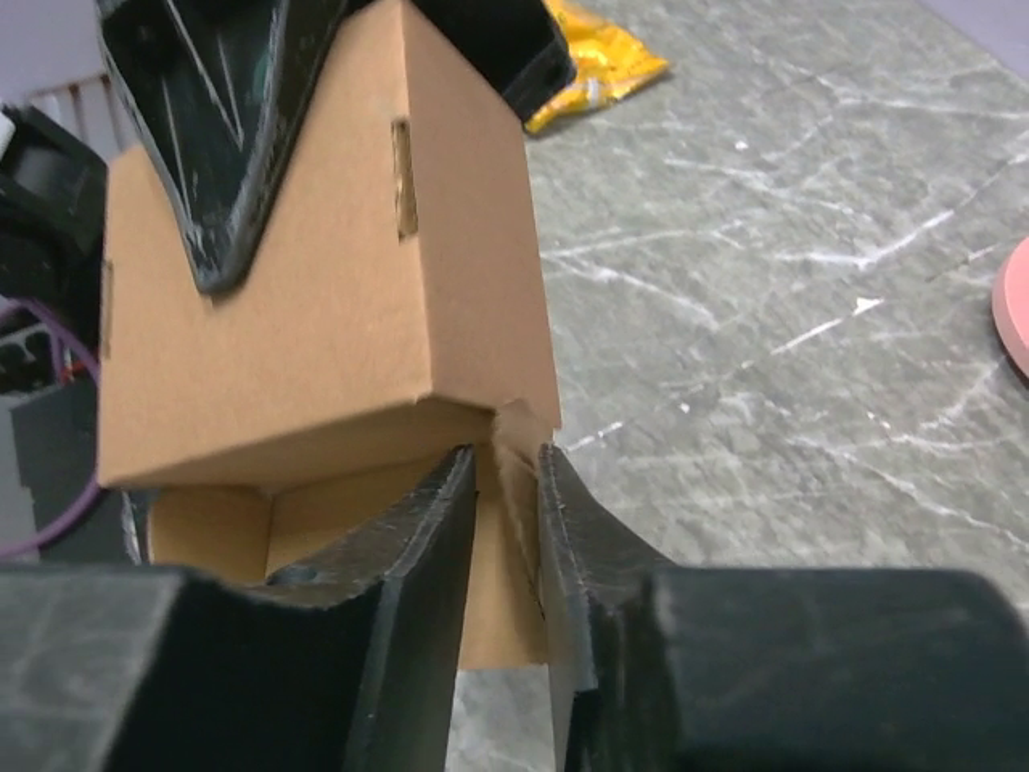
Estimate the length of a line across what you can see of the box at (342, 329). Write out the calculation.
Actual size ≈ 12.5 cm
Edge pixels: (104, 319), (549, 338)
Apparent size = √((549 - 104)² + (338 - 319)²) = 445 px
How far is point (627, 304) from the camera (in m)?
0.461
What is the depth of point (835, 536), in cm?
37.7
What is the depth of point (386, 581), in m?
0.072
